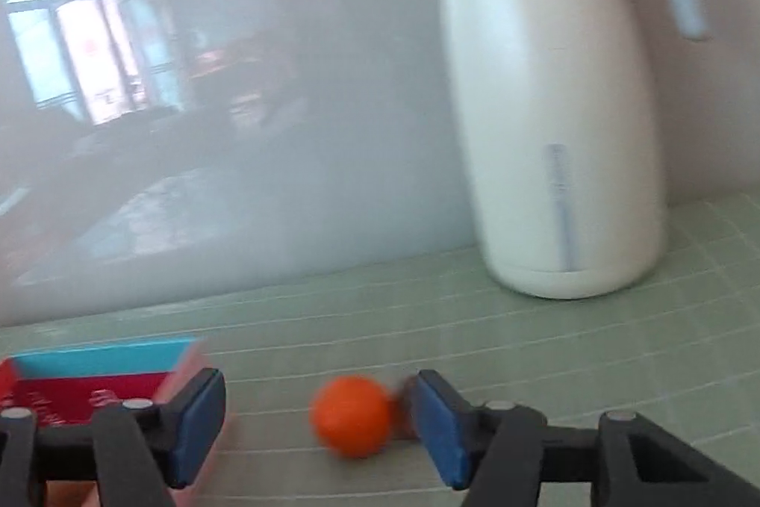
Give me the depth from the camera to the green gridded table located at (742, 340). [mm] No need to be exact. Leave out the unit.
226
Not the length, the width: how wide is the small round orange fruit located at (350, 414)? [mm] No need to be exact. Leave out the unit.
41
